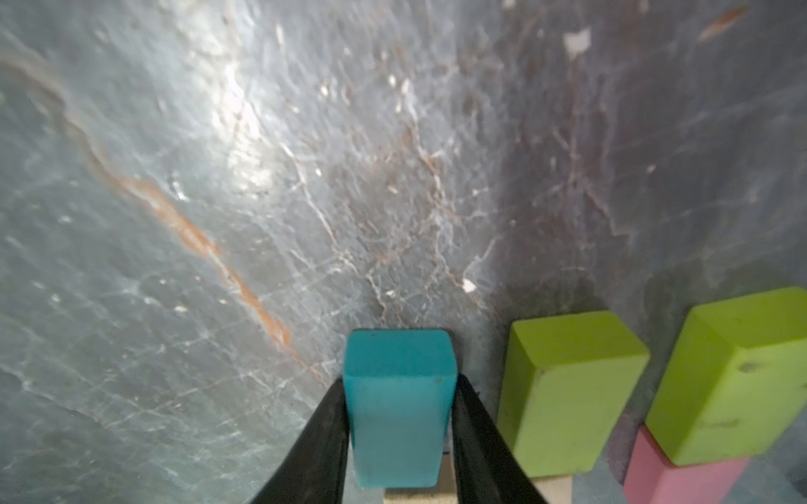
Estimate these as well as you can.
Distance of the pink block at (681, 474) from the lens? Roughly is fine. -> 104 millimetres
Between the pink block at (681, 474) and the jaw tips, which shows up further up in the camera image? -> the jaw tips
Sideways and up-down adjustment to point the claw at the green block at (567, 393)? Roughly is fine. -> 45 millimetres right / 21 millimetres up
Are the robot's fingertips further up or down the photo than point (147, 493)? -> up
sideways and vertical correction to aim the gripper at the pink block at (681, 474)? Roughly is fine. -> 105 millimetres right / 30 millimetres down
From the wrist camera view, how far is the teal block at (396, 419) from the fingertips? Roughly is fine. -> 13 millimetres
